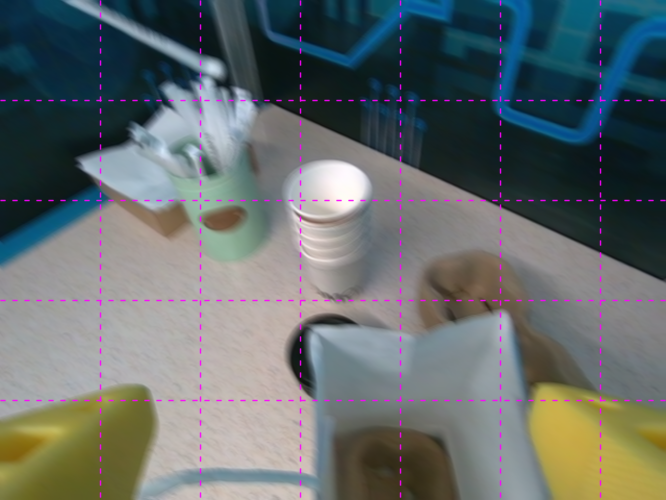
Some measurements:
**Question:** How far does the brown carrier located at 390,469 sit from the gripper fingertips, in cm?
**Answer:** approx. 36.2 centimeters

